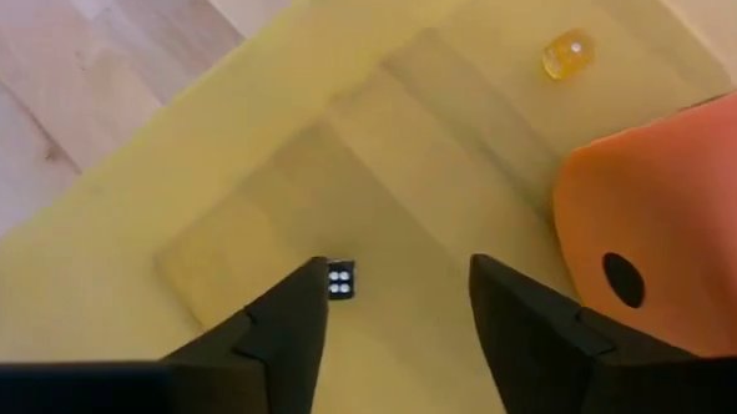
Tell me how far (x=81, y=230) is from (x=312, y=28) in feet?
0.424

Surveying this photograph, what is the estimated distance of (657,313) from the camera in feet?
0.350

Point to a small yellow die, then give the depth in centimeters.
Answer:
(566, 54), 15.6 centimeters

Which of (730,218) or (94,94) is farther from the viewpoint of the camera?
(94,94)

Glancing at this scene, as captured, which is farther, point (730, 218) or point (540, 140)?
point (540, 140)

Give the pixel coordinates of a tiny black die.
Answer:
(341, 283)

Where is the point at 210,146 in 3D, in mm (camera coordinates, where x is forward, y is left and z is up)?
(169, 66, 25)

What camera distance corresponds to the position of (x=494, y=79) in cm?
16.4

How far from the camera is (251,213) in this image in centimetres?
16.8

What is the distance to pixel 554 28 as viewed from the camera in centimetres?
16.4

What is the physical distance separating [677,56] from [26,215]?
0.278 meters

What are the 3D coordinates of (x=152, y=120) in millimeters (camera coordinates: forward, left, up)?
(171, 91, 36)

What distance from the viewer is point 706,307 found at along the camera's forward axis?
3.58 inches

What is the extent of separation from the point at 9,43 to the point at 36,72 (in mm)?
18

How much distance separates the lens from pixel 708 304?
0.296 ft

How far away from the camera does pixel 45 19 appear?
0.173m

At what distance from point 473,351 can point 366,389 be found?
4.6 centimetres

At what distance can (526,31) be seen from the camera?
0.538 ft
